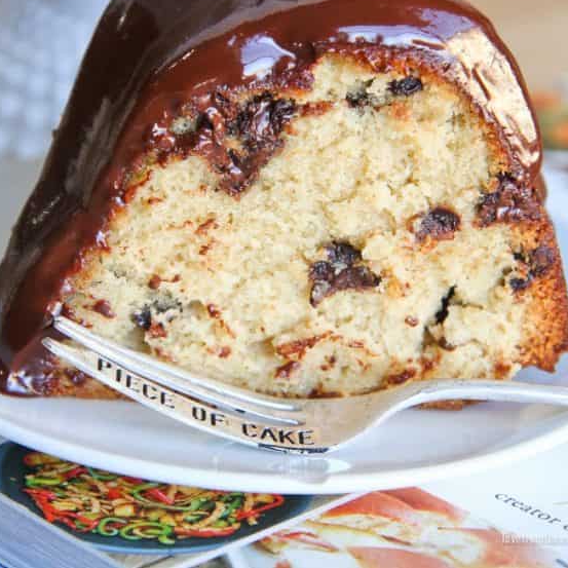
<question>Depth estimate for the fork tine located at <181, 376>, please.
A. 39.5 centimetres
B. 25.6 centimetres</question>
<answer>B.</answer>
